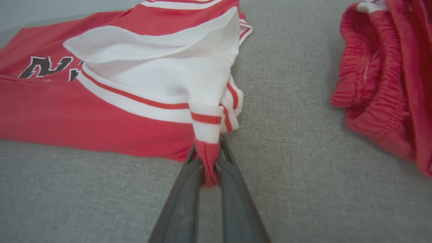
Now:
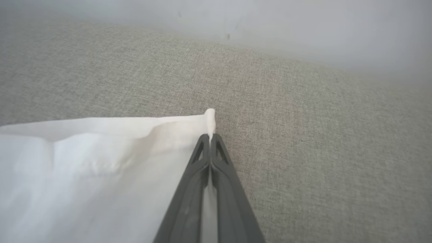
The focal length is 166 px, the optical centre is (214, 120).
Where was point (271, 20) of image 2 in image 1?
out of view
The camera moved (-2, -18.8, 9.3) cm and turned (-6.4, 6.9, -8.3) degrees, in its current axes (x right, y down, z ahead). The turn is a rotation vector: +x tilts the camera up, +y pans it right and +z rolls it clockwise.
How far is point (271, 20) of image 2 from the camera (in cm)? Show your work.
In image 1: out of view, so can't triangulate
Estimated depth: about 23.5 cm
